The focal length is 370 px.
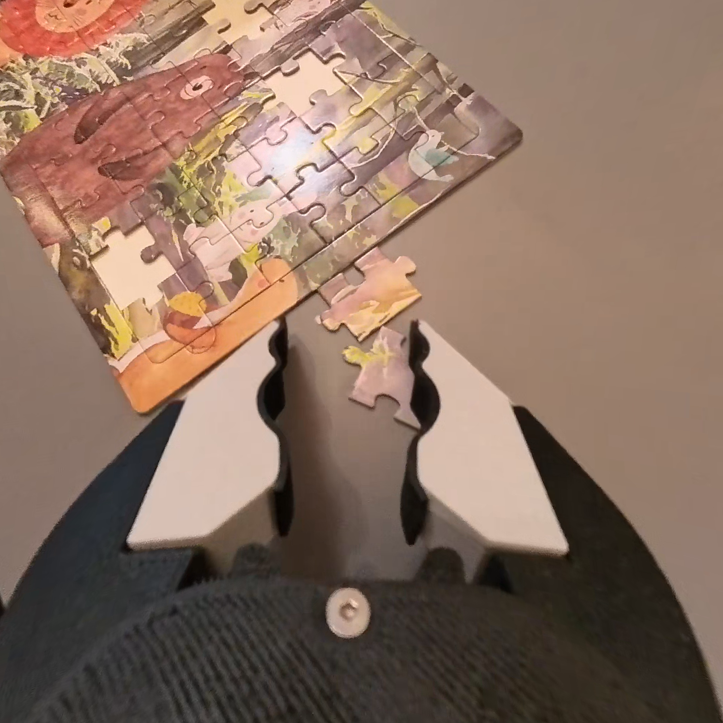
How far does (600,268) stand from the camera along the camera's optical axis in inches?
6.29

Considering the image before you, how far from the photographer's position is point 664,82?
18.0 cm

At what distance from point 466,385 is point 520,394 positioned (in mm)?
61

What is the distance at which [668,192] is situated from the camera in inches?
6.55

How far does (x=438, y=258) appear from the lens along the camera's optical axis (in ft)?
0.545

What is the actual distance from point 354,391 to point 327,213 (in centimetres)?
8.6

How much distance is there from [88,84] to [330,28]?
0.457 feet

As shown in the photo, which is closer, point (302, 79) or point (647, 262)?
point (647, 262)

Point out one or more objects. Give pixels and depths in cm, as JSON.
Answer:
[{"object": "jigsaw puzzle", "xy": [214, 142], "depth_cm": 18.7}]

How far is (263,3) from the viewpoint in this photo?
0.209m

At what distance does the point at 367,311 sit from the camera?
16.1 centimetres

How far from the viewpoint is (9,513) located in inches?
5.86

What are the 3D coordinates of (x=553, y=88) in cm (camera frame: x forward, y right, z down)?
(18.3, 9.4, -13.4)

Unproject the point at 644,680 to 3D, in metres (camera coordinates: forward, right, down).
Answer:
(0.049, 0.036, 0.040)

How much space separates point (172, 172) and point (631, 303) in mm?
220

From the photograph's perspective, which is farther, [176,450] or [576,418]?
[576,418]

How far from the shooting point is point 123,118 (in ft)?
0.639

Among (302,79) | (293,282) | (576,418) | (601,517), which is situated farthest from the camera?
(302,79)
